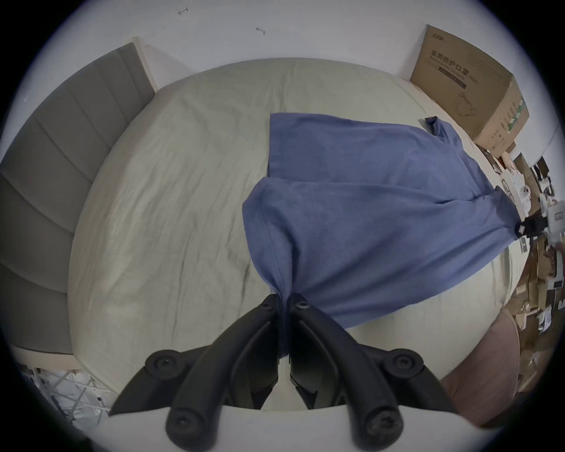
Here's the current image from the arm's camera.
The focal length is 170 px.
When you look at this photo, can you tell me which of the two, the point at (319, 88) or the point at (160, 158), is positioned farther away from the camera that took it?
A: the point at (160, 158)
B: the point at (319, 88)
=> B: the point at (319, 88)
How far away from the viewer does the point at (190, 163) sit?
A: 25 cm
B: 54 cm
=> A: 25 cm
What depth does the camera see the point at (267, 352) at?
A: 3 cm
B: 7 cm
=> B: 7 cm
Please determine whether the point at (214, 311) is closer to the camera than the point at (328, 183).
A: Yes
B: No
=> A: Yes
